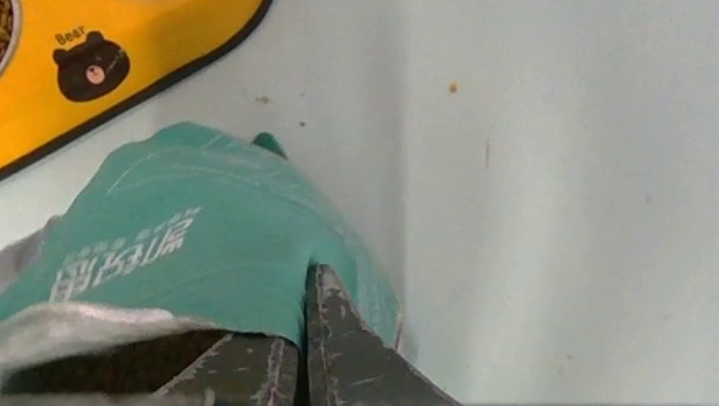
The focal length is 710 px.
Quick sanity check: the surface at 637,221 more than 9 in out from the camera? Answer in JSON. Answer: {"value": true}
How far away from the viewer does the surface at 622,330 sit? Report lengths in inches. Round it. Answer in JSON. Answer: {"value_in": 22}
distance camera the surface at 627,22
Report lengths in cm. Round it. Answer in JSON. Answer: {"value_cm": 63}
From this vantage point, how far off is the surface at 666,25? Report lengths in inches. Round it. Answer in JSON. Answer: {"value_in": 25}
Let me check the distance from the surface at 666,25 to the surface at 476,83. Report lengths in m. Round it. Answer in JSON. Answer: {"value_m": 0.19}
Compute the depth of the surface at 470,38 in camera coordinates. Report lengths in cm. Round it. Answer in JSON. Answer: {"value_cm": 59}
